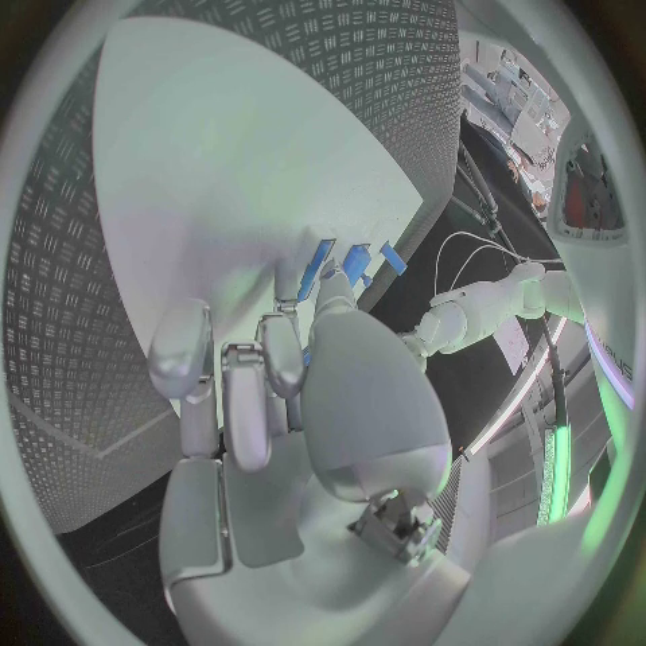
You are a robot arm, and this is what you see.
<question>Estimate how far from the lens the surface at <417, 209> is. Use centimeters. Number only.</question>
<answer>29</answer>
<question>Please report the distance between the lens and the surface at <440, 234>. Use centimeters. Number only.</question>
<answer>62</answer>
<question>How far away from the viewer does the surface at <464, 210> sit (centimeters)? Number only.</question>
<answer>53</answer>
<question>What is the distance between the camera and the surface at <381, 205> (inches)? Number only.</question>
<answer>7</answer>
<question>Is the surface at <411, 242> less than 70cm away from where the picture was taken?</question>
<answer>yes</answer>
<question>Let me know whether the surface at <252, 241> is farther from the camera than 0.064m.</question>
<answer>yes</answer>
